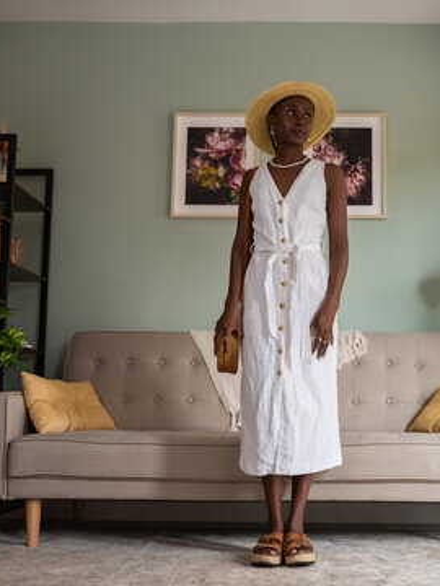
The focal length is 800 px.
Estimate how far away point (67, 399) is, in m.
3.293
